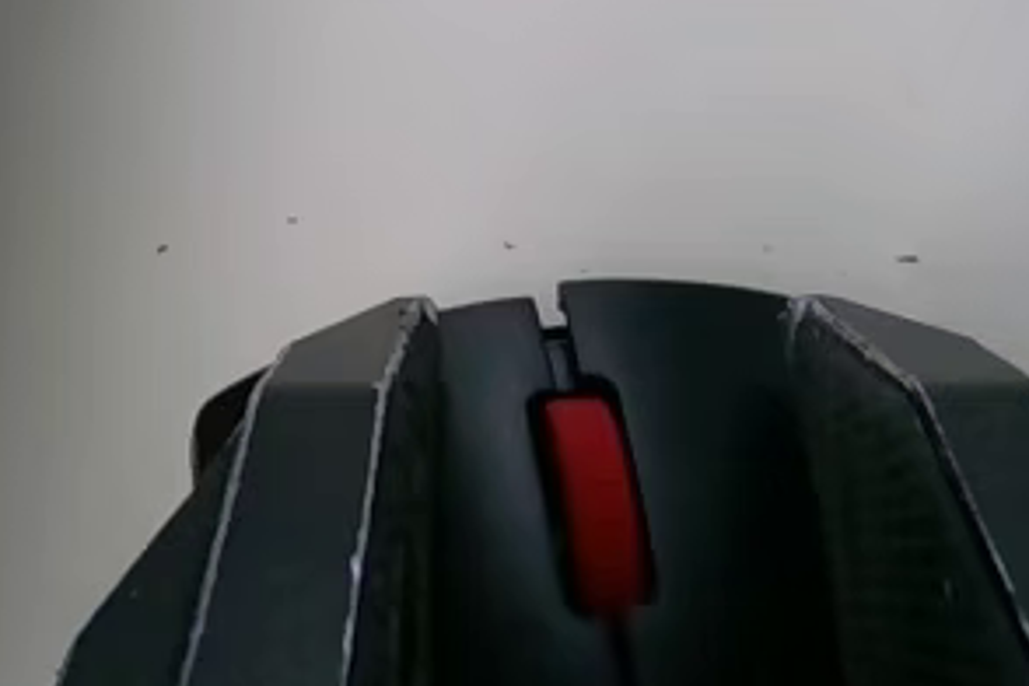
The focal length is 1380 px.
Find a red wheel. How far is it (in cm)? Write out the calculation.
Position in the image: (582, 491)
Edge pixels: (578, 398), (618, 615)
Span in pixels = sqrt((618 - 578)**2 + (615 - 398)**2) = 221 px
Physical span ~ 1.5 cm
Distance from the camera = focal length * physical span / span in pixels = 1380 * 1.5 / 221 = 9.4 cm
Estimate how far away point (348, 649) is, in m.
0.06
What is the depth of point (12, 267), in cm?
11.6
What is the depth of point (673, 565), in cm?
9.1
